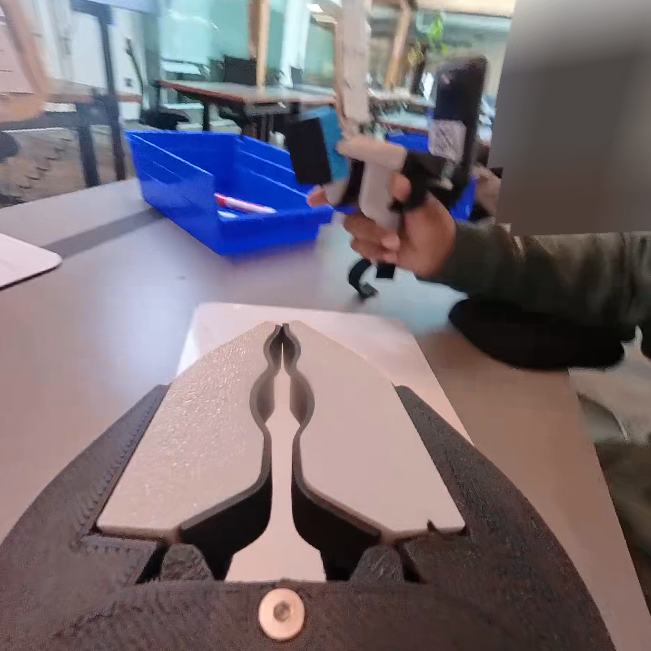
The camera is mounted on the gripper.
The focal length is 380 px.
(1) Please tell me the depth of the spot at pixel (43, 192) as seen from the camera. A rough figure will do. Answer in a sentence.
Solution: I'd estimate 2.70 m.
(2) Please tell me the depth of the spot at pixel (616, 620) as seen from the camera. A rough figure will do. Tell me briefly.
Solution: 0.21 m.
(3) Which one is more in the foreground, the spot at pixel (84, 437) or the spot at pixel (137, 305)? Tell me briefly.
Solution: The spot at pixel (84, 437).
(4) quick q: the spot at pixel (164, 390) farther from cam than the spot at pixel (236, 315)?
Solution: No.
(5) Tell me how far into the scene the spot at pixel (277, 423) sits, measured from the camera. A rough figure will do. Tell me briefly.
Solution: About 0.28 m from the camera.
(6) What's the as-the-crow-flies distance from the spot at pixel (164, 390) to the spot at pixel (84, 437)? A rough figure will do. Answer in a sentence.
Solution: That's roughly 0.19 m.
